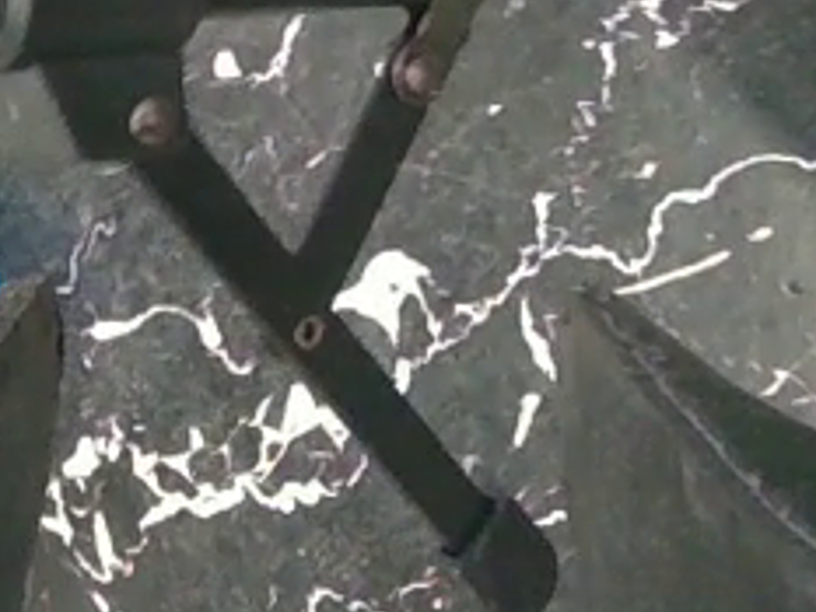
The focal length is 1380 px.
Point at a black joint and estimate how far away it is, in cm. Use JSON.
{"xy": [506, 557], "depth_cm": 22.4}
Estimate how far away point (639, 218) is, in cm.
22.2
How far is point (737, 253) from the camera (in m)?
0.21
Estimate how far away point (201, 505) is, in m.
0.30
